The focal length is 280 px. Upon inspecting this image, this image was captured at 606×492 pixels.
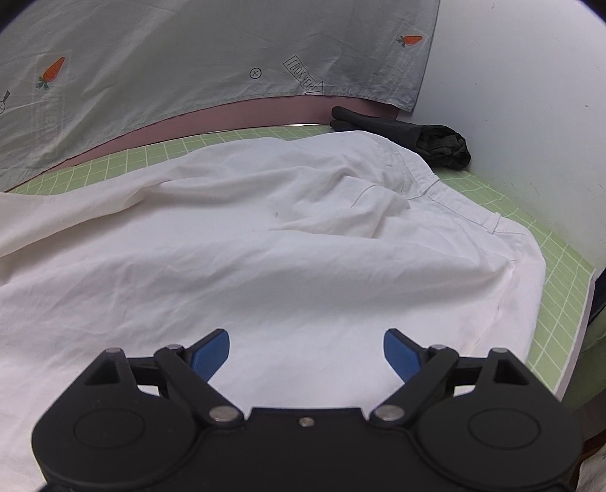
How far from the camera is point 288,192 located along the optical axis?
1.012 feet

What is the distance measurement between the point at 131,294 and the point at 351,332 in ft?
0.561

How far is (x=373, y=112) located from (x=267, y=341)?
73.5 centimetres

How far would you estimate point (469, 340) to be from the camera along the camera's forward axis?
0.214 m

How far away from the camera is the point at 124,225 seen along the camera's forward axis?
0.859 ft

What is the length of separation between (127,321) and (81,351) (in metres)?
0.049

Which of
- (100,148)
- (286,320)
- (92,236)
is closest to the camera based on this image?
(286,320)

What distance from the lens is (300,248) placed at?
0.211 meters

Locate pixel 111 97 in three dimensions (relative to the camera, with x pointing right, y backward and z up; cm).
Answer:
(-37.1, -36.7, 31.3)

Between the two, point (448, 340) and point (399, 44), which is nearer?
point (448, 340)

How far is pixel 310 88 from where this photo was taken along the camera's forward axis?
1.952ft

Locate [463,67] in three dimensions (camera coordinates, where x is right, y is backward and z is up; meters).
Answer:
(0.372, -0.482, 0.472)

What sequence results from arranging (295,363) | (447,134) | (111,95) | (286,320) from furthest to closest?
(447,134) > (111,95) > (286,320) > (295,363)

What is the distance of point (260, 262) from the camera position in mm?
200

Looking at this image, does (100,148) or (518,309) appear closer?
(518,309)

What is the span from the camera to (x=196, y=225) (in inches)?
10.90

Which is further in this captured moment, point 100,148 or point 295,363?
point 100,148

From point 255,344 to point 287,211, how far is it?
16.0 cm

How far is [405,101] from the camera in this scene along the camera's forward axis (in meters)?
0.653

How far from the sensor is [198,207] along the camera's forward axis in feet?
0.977

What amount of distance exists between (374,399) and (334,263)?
0.343 feet

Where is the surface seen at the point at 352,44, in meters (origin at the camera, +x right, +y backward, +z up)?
(0.110, -0.544, 0.547)

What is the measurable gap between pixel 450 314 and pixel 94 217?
39.6 cm
